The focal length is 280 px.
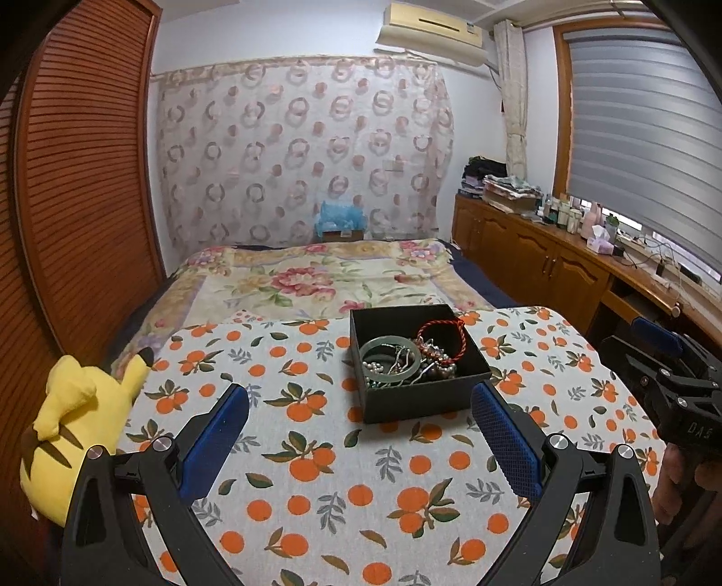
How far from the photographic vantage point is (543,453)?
2.40 inches

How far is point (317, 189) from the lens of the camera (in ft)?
6.373

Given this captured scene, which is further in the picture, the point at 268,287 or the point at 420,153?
the point at 420,153

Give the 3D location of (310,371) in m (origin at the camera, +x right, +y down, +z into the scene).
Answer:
(-0.059, 0.076, 0.319)

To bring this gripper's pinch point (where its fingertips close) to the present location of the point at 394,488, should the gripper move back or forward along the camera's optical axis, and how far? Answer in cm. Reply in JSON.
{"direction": "forward", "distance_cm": 7.0}

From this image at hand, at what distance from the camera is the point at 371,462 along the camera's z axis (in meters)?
0.223

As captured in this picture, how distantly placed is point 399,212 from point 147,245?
1776mm

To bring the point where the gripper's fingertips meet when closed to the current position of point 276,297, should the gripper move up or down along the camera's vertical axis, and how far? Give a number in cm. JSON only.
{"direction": "up", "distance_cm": 7.0}

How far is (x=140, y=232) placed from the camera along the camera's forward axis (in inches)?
34.26

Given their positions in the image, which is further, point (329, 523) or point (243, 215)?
point (243, 215)

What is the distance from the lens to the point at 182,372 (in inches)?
11.75

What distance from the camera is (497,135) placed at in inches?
73.33

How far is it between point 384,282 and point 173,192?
1784 mm

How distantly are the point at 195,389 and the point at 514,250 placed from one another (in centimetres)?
180.4

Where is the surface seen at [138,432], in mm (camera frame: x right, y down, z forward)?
(-247, 139, 210)

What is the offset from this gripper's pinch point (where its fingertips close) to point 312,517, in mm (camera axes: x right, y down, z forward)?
(-39, 136, 45)

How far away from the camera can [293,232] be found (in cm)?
206.0

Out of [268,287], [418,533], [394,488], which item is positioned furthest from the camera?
[268,287]

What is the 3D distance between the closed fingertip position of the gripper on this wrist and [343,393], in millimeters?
174

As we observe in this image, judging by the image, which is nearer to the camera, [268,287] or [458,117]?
[268,287]

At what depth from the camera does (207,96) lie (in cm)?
133.7

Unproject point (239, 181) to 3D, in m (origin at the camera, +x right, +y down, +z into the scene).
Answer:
(-0.888, -0.919, 1.752)

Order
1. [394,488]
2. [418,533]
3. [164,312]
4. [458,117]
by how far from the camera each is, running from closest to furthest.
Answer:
[418,533] → [394,488] → [164,312] → [458,117]

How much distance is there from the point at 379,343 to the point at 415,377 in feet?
0.207

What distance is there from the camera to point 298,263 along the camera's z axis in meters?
1.288

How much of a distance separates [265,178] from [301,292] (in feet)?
4.093

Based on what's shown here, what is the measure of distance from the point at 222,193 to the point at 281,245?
0.633 m
